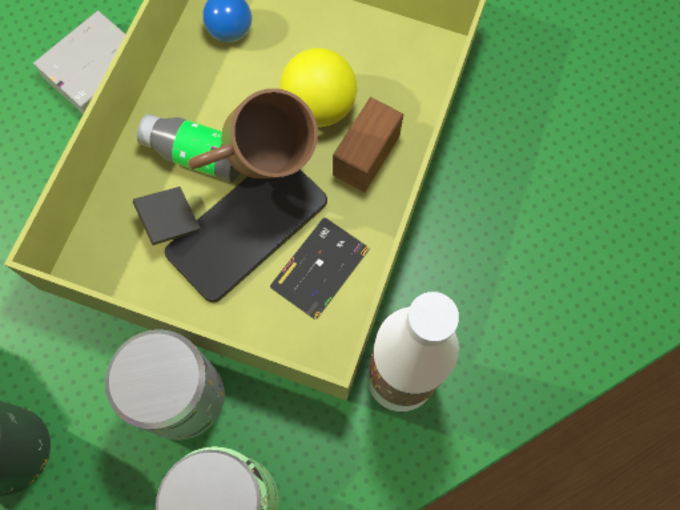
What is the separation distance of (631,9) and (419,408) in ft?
1.580

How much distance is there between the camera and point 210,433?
64.4 centimetres

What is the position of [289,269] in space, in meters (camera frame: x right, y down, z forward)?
(-0.047, 0.014, 0.688)

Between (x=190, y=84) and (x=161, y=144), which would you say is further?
(x=190, y=84)

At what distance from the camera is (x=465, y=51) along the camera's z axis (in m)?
0.680

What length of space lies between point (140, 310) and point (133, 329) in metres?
0.079

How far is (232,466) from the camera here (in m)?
0.501

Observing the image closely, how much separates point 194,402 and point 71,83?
1.183ft

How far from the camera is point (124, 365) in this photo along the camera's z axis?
0.552 meters

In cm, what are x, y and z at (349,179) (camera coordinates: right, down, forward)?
(0.9, -7.2, 70.3)

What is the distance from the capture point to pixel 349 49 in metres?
0.764

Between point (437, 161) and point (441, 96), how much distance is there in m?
0.071

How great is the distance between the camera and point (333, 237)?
698mm

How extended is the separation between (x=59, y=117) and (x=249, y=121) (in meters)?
0.207

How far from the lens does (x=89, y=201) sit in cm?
70.8

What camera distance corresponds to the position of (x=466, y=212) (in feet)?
2.332

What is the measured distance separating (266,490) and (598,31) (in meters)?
0.575

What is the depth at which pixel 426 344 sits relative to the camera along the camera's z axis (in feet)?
1.469

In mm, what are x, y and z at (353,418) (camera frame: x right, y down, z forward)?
(12, 144, 649)
